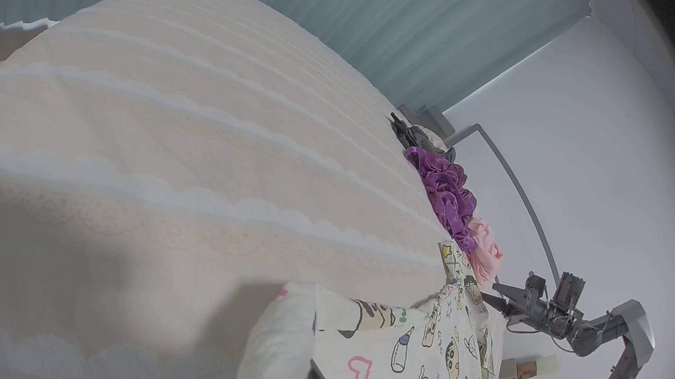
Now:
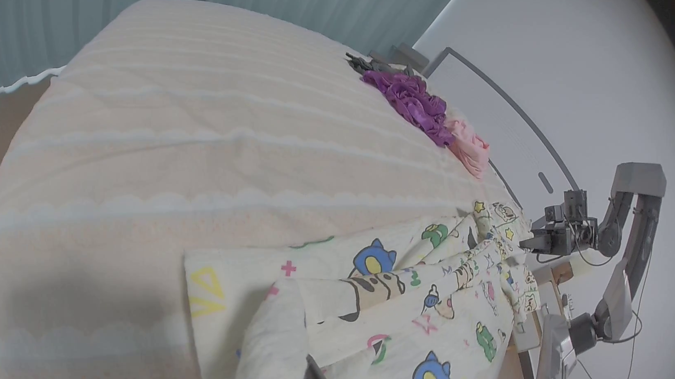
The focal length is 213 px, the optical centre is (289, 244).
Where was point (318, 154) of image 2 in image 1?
[372, 367]
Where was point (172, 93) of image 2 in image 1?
[137, 196]
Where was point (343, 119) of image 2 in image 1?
[399, 252]
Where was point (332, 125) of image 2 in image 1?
[390, 276]
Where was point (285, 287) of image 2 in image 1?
moved
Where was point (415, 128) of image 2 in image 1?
[445, 233]
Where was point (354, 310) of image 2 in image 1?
moved
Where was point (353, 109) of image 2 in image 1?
[405, 222]
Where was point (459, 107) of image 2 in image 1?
[472, 187]
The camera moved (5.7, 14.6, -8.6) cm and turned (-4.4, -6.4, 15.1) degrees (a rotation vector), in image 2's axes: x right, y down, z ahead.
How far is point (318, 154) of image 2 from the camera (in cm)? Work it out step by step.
In image 1: (372, 367)
Lens distortion: too large to triangulate
Depth by eye ≈ 20.7 cm
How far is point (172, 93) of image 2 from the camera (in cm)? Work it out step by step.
In image 1: (137, 196)
Lens distortion: too large to triangulate
Depth by eye ≈ 17.6 cm
